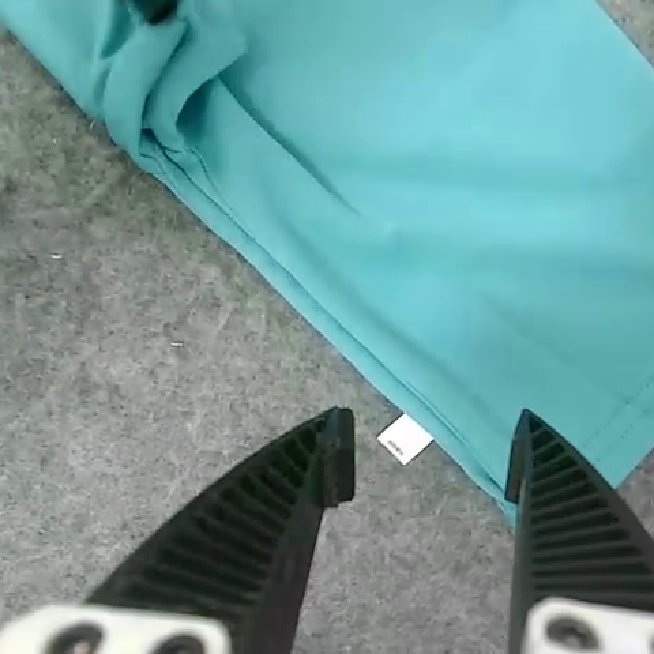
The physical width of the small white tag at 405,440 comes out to 1.4 centimetres.
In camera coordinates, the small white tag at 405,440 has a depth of 22.0 centimetres.
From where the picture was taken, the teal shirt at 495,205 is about 21.1 centimetres away.
